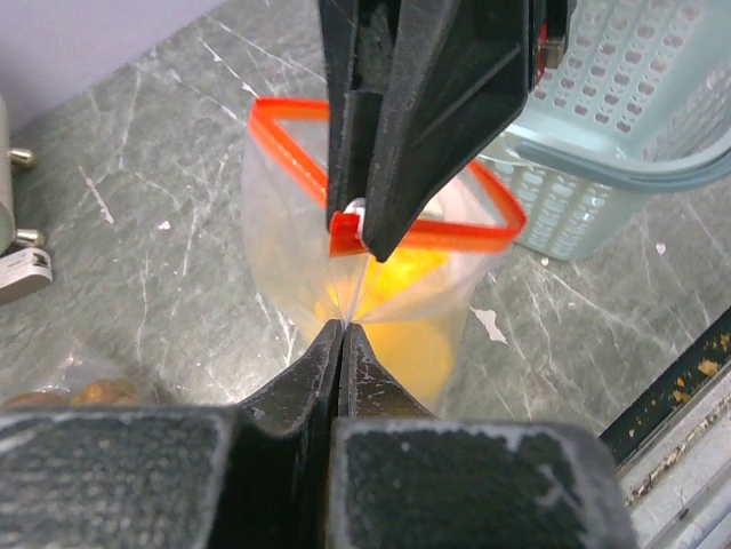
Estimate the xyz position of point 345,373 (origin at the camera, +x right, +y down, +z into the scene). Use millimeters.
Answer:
(-4, 21, 98)

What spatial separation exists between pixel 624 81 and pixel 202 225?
0.437 metres

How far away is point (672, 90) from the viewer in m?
0.378

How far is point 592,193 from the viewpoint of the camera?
296mm

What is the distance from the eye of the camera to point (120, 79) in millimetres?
591

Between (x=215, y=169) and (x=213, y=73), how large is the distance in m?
0.155

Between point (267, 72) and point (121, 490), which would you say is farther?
point (267, 72)

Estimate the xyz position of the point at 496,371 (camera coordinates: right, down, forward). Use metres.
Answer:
(0.114, 0.081, 0.387)

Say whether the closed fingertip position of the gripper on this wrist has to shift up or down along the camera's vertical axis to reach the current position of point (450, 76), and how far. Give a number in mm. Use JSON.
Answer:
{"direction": "up", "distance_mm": 79}

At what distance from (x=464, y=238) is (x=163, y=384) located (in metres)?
0.357

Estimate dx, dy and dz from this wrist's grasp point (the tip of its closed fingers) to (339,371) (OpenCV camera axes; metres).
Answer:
(-0.007, 0.003, -0.045)

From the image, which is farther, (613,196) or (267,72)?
(267,72)

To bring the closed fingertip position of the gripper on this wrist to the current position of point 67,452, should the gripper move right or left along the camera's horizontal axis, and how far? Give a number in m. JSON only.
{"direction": "left", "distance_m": 0.023}

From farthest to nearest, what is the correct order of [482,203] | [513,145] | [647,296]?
[647,296]
[513,145]
[482,203]

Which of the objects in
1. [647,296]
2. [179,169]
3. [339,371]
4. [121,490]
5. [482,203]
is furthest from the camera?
[179,169]

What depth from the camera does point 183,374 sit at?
0.419 m

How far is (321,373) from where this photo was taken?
9.7 centimetres

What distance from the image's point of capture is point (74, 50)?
0.558m

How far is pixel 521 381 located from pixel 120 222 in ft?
1.475

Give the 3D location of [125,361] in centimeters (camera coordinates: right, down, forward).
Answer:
(-23.2, 8.2, 43.1)

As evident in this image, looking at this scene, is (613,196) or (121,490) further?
(613,196)

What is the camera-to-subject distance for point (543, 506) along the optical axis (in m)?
0.030

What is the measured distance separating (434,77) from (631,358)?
0.349 m

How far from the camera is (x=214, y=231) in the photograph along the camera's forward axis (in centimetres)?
47.8

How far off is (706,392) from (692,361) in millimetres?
29

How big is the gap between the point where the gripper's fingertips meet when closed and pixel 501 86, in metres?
0.095

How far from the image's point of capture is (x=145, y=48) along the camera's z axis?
1.995 ft
